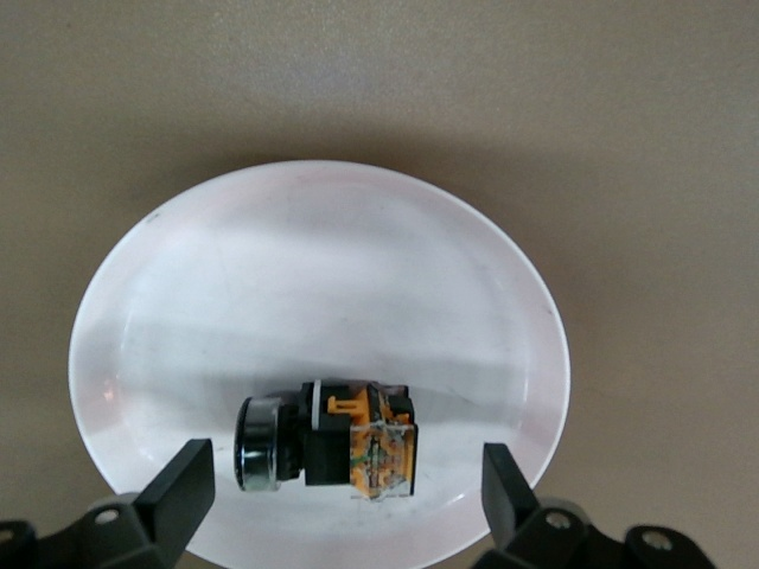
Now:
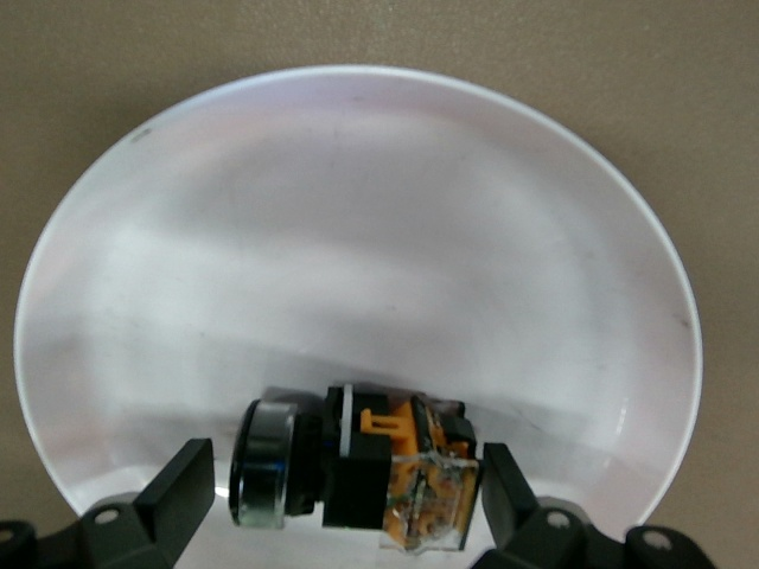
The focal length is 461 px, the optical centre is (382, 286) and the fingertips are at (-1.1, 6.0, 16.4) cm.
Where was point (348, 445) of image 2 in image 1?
[318, 421]
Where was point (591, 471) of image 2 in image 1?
[511, 429]
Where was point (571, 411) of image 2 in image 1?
[489, 386]
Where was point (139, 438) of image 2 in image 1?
[158, 427]
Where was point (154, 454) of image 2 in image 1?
[169, 438]
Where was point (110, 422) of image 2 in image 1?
[137, 417]
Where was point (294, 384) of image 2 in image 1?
[277, 380]
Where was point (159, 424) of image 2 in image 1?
[174, 417]
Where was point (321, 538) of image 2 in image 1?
[307, 495]
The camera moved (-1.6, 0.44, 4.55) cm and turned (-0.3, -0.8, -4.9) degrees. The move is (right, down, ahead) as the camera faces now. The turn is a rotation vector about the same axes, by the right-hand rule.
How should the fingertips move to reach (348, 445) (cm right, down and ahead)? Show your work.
Same point in image 1: (318, 421)
Lens distortion: small
Corrected for the turn = (318, 421) rotated by (0.3, 0.8, 4.9) degrees = (313, 412)
Disparity in x = 313 - 348 = -35 px
Pixels from centre = 313 - 382 = -69 px
Depth = (focal length * move right - pixels from centre * move ahead) / disparity = (461 * (-1.6) - (-69) * 4.55) / (-35) = (-737.6 - (-313.95)) / (-35) = -423.65 / (-35) = 12.1 cm
Right of the camera = (x - centre x) * depth / focal length = (348 - 382) * 12.1 / 461 = -0.9 cm
Down from the camera = (y - centre y) * depth / focal length = (445 - 286) * 12.1 / 461 = 4.2 cm
Offset = (right, down, depth) - fingertips = (-0.9, 4.2, 12.1) - (-1.1, 6.0, 16.4) = (0.2, -1.8, -4.3) cm
Would the fingertips close on that exact spot? no
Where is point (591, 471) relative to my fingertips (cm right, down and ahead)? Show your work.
Same point in image 1: (511, 429)
Lens distortion: small
Corrected for the turn = (511, 429) rotated by (0.3, 0.8, 4.9) degrees = (505, 438)
Disparity in x = 505 - 591 = -86 px
Pixels from centre = 505 - 382 = 123 px
Depth = (focal length * move right - pixels from centre * move ahead) / disparity = (461 * (-1.6) - 123 * 4.55) / (-86) = (-737.6 - 559.65) / (-86) = -1297.25 / (-86) = 15.1 cm
Right of the camera = (x - centre x) * depth / focal length = (591 - 382) * 15.1 / 461 = 6.8 cm
Down from the camera = (y - centre y) * depth / focal length = (471 - 286) * 15.1 / 461 = 6.1 cm
Offset = (right, down, depth) - fingertips = (6.8, 6.1, 15.1) - (-1.1, 6.0, 16.4) = (7.9, 0.1, -1.3) cm
Would the fingertips close on that exact spot? no
